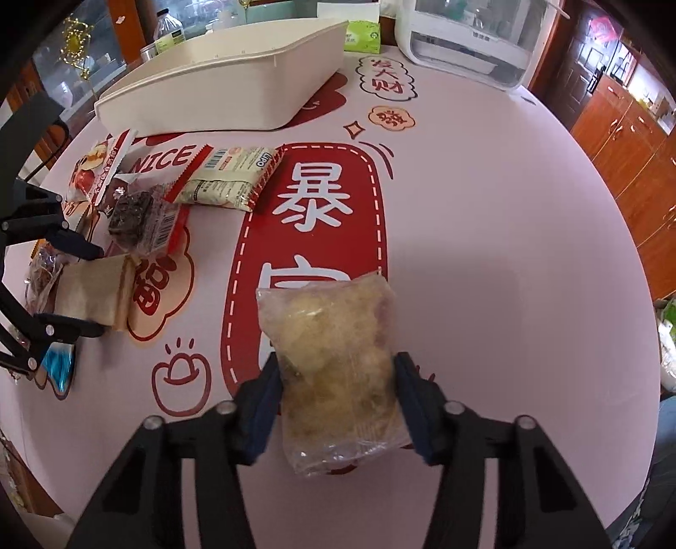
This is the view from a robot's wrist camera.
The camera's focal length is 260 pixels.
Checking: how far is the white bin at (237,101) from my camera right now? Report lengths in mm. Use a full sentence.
The white bin at (237,101) appears at a camera distance of 168 millimeters.
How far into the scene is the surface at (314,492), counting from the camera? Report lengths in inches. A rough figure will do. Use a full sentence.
The surface at (314,492) lies at roughly 4 inches from the camera.
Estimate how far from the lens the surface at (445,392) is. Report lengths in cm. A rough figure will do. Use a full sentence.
The estimated depth of the surface at (445,392) from the camera is 13 centimeters.
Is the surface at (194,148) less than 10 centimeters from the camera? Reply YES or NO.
NO.
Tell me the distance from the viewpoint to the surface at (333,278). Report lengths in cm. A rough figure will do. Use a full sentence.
Measured from the camera, the surface at (333,278) is 15 centimeters away.
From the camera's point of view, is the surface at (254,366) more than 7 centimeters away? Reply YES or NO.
YES.
